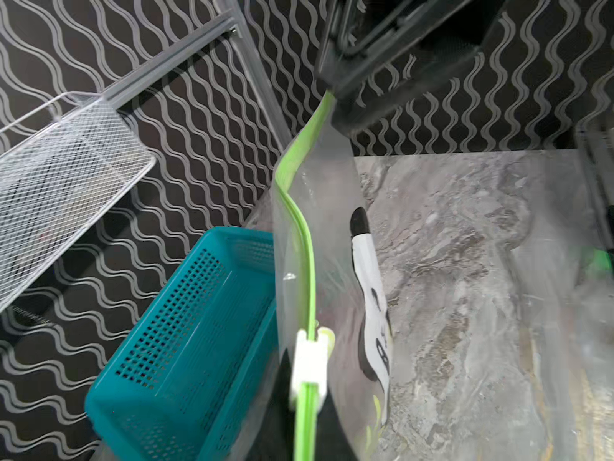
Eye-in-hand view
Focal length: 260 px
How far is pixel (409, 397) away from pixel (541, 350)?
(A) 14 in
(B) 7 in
(B)
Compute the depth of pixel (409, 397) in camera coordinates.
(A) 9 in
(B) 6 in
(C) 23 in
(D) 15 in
(D)
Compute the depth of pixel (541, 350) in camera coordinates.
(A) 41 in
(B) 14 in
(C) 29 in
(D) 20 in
(B)
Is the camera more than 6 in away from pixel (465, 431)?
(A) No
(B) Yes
(B)
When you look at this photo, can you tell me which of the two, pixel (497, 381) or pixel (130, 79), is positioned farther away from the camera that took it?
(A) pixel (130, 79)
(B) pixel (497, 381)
(A)
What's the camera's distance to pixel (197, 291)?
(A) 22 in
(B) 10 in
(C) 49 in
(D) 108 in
(A)
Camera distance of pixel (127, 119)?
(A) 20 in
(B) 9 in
(A)
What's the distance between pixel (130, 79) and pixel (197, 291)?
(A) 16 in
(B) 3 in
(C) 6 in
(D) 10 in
(A)
